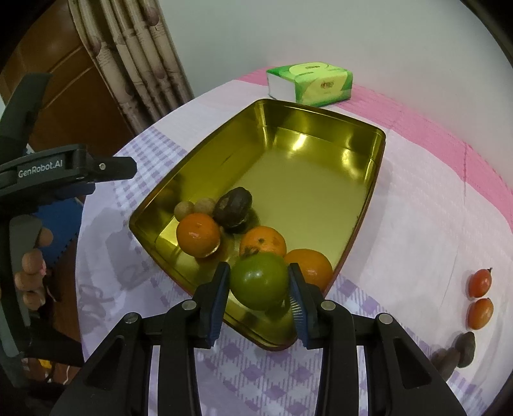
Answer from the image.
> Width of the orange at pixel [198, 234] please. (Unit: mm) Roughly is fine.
Roughly 38 mm.
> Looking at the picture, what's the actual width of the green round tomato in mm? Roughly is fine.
Roughly 32 mm.
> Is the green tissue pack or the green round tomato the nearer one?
The green round tomato.
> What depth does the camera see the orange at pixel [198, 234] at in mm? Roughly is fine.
Roughly 162 mm.
